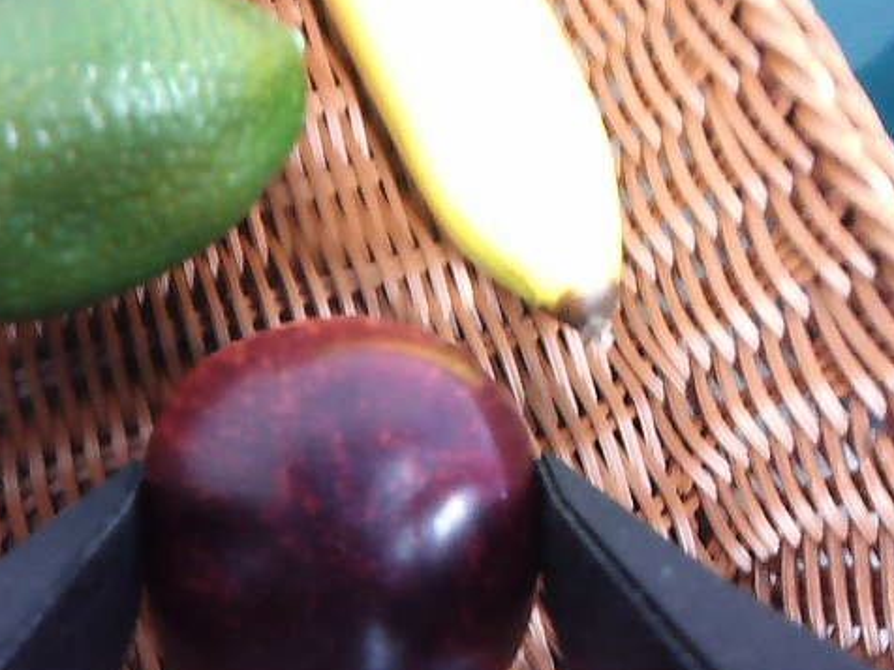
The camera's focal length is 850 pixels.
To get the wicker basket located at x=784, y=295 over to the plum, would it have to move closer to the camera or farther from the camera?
closer

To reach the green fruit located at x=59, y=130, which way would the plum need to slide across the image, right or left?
left

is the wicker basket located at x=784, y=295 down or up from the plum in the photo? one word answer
up

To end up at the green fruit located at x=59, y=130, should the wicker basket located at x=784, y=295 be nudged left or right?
left

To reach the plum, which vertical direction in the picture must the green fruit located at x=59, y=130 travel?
down

